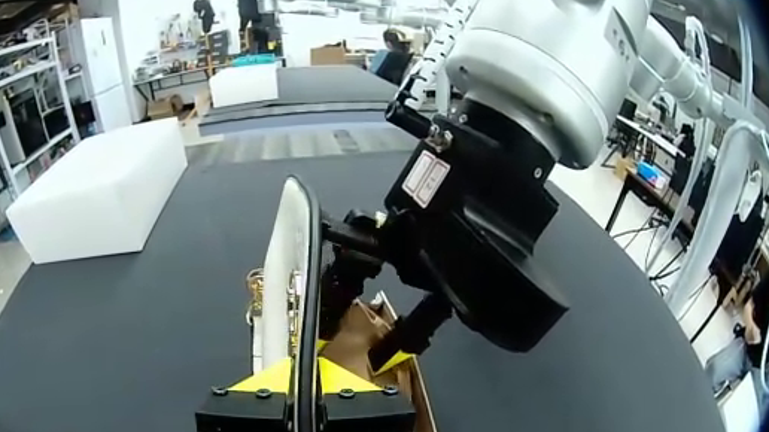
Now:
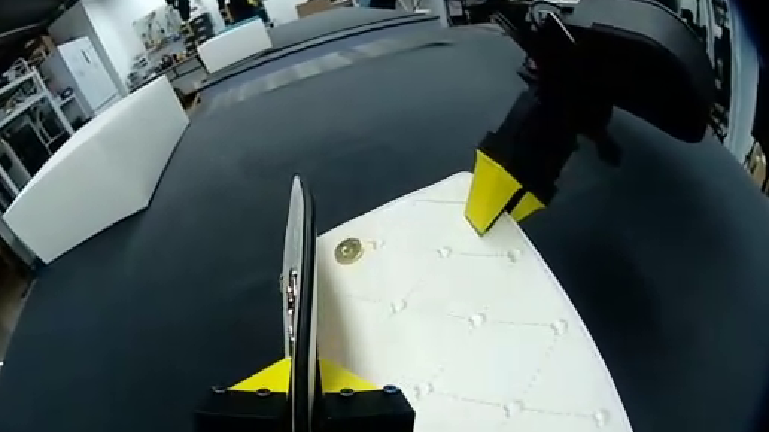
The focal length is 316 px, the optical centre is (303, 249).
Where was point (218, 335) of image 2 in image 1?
[194, 386]
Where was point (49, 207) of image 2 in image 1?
[53, 222]
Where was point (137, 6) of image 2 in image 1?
[166, 2]
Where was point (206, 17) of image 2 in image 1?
[225, 34]
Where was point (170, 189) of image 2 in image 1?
[163, 240]
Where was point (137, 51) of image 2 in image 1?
[152, 47]
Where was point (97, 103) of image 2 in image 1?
[100, 88]
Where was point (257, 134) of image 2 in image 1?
[245, 211]
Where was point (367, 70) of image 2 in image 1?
[352, 168]
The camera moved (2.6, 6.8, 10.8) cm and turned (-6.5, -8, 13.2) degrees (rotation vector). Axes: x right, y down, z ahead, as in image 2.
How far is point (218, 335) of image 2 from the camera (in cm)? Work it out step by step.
In image 1: (194, 386)
Lens distortion: too large to triangulate
Depth by eye ≈ 24.6 cm
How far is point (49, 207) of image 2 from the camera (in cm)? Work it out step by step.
In image 1: (53, 222)
Lens distortion: too large to triangulate
Depth by eye ≈ 41.9 cm
